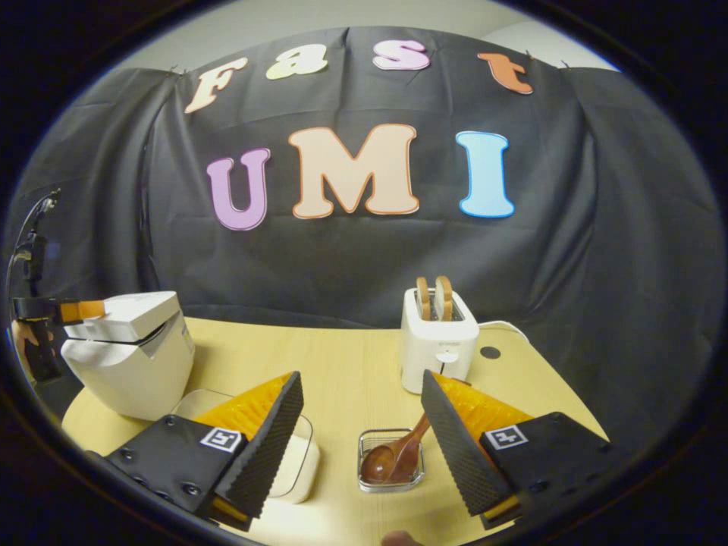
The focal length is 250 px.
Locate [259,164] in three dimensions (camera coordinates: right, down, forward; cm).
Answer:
(-31.4, -37.5, 62.1)

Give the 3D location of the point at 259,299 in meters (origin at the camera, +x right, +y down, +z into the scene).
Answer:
(-0.360, 0.101, 0.783)

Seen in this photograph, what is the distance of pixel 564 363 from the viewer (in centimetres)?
66.9

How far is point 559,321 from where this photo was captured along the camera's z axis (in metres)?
0.657

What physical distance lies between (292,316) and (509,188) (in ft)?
2.814

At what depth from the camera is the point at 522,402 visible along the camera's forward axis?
1.139 ft

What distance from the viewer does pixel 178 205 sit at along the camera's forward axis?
65.6 cm

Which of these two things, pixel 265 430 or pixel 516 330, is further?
pixel 516 330

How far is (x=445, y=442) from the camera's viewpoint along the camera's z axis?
0.272 feet

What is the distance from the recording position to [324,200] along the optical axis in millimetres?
686

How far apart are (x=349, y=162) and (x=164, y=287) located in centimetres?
87.6

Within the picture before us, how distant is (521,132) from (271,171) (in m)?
0.832

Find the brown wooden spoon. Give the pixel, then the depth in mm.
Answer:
[396, 459], 202 mm

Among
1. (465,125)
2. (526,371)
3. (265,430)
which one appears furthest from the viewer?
(465,125)

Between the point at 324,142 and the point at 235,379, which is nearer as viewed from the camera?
the point at 235,379

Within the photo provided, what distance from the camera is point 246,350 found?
1.816 ft

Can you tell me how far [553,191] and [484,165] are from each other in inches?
10.40

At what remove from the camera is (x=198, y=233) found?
0.689m
